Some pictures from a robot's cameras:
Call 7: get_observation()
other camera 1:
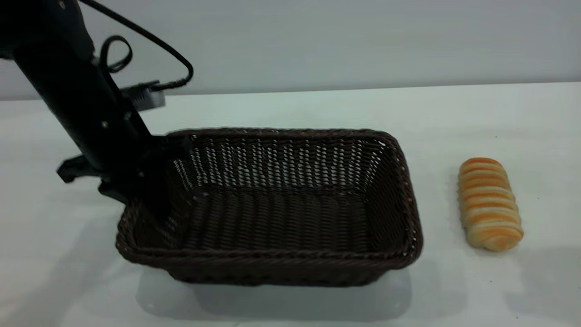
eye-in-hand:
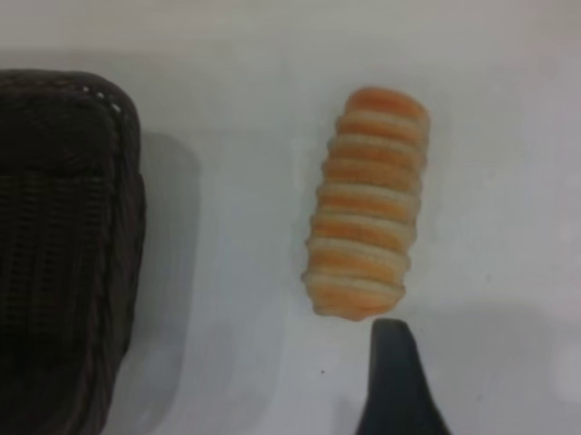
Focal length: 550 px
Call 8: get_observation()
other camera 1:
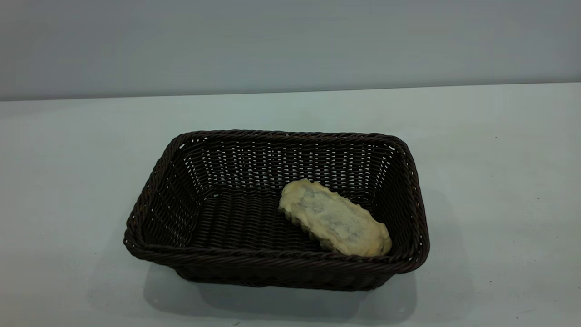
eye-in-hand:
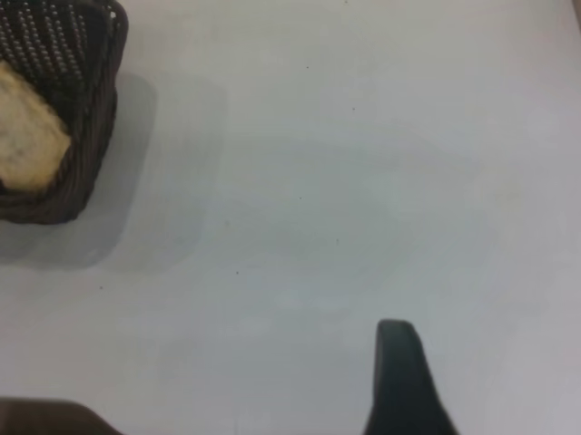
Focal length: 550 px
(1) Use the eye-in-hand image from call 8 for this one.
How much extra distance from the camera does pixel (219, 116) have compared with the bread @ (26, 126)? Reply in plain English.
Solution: 8.1 centimeters farther.
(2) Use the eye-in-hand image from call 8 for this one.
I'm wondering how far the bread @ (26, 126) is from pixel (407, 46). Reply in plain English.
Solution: 35.5 centimeters or so.
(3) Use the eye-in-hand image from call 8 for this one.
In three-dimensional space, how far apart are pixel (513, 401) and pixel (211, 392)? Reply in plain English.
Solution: approx 22.0 centimeters
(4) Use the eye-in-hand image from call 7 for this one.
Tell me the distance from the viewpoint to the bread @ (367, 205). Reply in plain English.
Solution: Looks like 31.7 centimeters.
